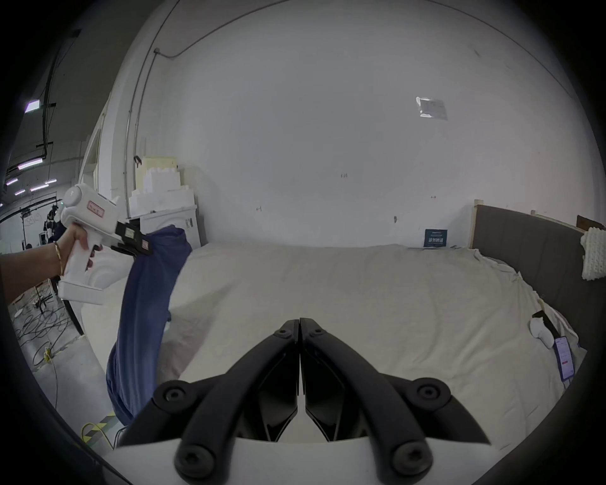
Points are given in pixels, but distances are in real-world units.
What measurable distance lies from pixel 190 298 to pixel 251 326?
1.014ft

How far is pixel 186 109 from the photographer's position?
127.4 centimetres

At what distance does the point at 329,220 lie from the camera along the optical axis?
119.7 cm

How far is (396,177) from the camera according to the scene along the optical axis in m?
0.998

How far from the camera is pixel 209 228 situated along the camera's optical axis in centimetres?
153.1

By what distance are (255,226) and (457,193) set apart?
1516 mm

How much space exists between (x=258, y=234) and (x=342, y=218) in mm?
664

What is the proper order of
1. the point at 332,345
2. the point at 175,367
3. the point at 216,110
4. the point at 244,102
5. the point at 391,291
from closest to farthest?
the point at 332,345 → the point at 175,367 → the point at 391,291 → the point at 244,102 → the point at 216,110

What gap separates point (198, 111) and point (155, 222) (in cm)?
117.3

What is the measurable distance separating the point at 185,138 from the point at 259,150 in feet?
3.169

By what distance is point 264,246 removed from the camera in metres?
1.206

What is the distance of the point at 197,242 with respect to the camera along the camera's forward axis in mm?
1403

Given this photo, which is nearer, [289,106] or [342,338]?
[342,338]

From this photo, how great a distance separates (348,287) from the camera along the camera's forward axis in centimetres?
63.1

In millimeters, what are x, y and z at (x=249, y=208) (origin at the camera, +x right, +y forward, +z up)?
(-418, 1348, 272)

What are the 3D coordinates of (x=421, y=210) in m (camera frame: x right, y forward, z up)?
(0.771, 1.000, 0.213)

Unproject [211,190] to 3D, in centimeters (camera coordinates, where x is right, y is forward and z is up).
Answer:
(-81.7, 141.8, 46.6)

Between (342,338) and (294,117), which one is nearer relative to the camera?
(342,338)

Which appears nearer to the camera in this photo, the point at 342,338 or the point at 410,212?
the point at 342,338

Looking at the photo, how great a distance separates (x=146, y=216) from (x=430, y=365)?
154.9 cm

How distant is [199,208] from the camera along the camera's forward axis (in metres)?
1.511

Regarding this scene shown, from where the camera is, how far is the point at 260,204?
4.312 ft

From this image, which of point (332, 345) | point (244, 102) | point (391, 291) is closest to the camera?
point (332, 345)
